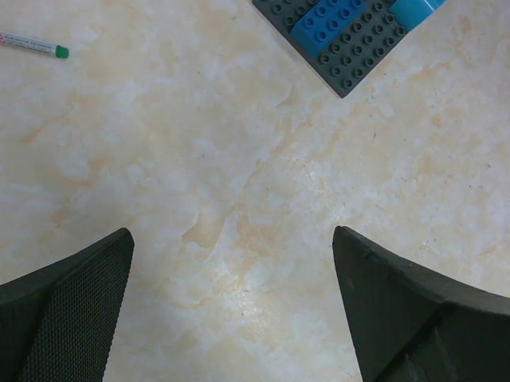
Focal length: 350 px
[request] Should the gripper move to the right or to the left in order to line up with the blue brick seen at column 331, row 15?
A. right
B. left
[reply] A.
[request] Would a 0.1 m advance of the gripper leave its fingertips short of the spot where they're even with the blue brick seen at column 331, row 15?
A. Yes
B. No
[reply] A.
